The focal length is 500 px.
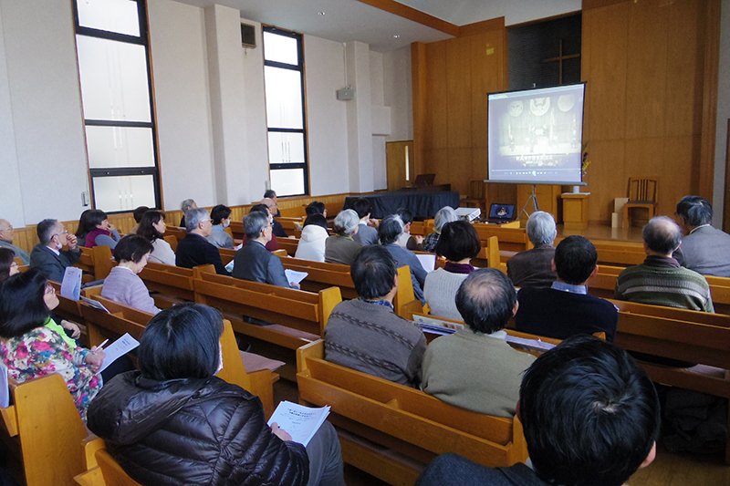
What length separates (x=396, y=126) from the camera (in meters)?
11.1

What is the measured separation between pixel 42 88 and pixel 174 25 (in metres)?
2.17

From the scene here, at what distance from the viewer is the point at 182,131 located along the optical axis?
7.66 meters

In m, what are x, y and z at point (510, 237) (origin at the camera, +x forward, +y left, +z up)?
(4.54, -1.32, 0.05)

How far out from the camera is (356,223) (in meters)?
3.71

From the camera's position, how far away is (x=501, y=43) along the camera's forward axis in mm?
9453

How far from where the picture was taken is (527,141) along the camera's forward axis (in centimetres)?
788

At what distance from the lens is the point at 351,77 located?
33.4 ft

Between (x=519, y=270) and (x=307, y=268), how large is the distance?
1454 mm

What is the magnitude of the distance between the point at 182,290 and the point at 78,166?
13.4 feet

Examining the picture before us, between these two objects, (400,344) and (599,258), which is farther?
(599,258)

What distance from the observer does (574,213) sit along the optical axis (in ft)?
26.9

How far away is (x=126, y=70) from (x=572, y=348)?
7.67m

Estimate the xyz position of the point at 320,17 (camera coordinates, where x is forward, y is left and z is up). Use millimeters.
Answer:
(8398, 742, 3777)

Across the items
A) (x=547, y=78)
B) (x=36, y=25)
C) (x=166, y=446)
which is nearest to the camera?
(x=166, y=446)

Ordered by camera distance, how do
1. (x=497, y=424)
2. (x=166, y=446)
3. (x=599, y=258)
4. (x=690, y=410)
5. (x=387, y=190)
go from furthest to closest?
1. (x=387, y=190)
2. (x=599, y=258)
3. (x=690, y=410)
4. (x=497, y=424)
5. (x=166, y=446)

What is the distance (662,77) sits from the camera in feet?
25.1

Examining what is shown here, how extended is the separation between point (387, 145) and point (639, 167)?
516cm

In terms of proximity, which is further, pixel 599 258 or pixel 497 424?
pixel 599 258

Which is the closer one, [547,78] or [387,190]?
[547,78]

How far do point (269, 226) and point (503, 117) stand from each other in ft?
19.2

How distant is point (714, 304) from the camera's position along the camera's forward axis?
273cm

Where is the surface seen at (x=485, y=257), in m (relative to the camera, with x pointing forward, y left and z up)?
(4.04, -0.97, -0.12)
